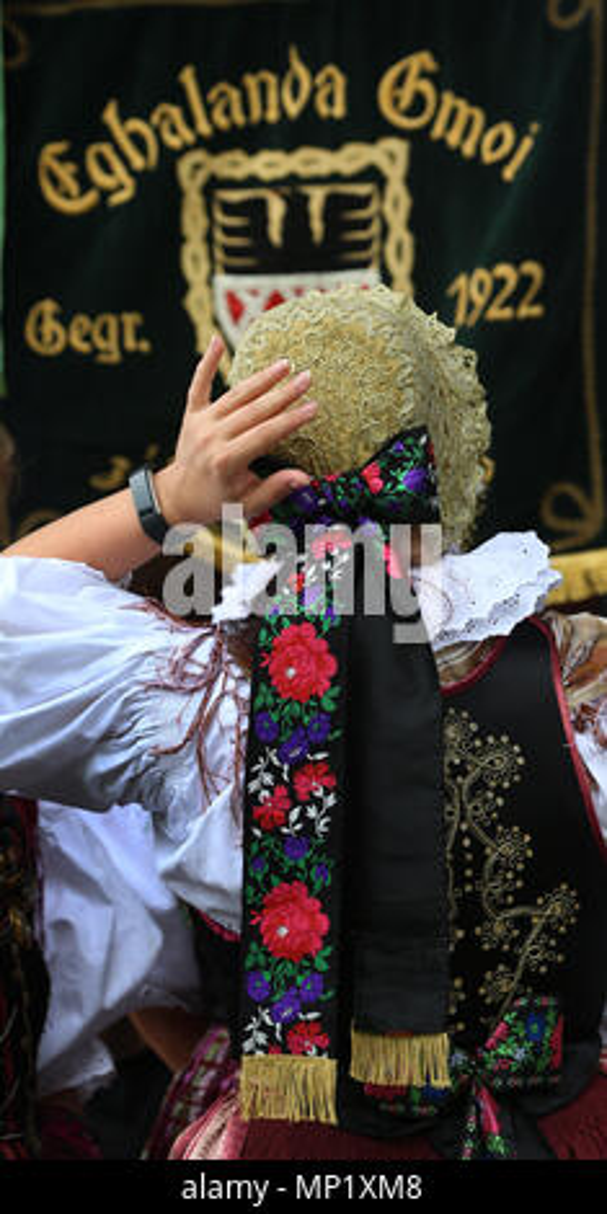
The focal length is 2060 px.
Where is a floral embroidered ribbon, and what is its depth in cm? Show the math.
Pixel: (318, 822)
Edge pixels: (324, 1117), (344, 476)
Size in pixels = sqrt((344 - 324)**2 + (1117 - 476)**2) = 641 px
True size ~ 47.3 cm
Distance from the camera = focal length * true size / size in pixels = 2060 * 47.3 / 641 = 152.0 cm
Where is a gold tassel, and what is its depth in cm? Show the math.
Pixel: (288, 1088)
Edge pixels: (241, 1083), (334, 1093)
Size in pixels = sqrt((334 - 241)**2 + (1093 - 1083)**2) = 94 px
True size ~ 6.8 cm
Distance from the camera = focal length * true size / size in pixels = 2060 * 6.8 / 94 = 149.0 cm
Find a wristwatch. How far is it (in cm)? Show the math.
Pixel: (148, 504)
Edge pixels: (138, 468), (158, 543)
Size in pixels = sqrt((158 - 138)**2 + (543 - 468)**2) = 78 px
True size ~ 6.0 cm
Distance from the camera = focal length * true size / size in pixels = 2060 * 6.0 / 78 = 158.5 cm
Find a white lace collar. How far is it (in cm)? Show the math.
Pixel: (448, 590)
Edge pixels: (215, 608), (556, 585)
Size in pixels = sqrt((556 - 215)**2 + (608 - 585)**2) = 342 px
True size ~ 26.3 cm
Distance from the camera = focal length * true size / size in pixels = 2060 * 26.3 / 342 = 158.4 cm
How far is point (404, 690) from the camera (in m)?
1.531
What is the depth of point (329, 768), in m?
1.517
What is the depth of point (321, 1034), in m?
1.504
